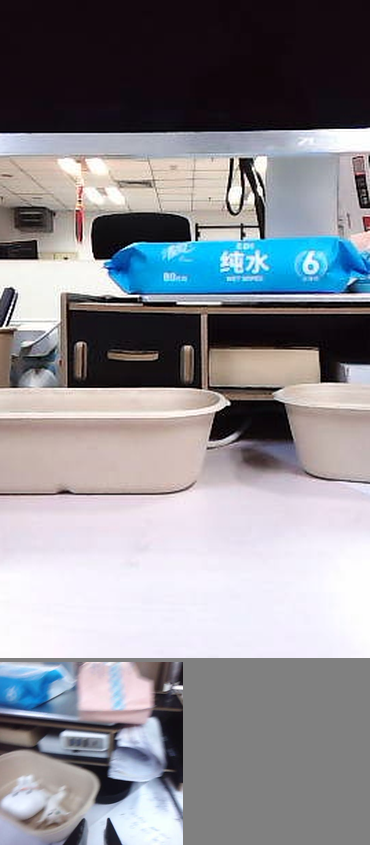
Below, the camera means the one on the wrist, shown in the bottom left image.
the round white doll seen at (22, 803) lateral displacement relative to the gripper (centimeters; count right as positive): -11.6
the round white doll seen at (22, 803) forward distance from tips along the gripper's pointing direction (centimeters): 10.0
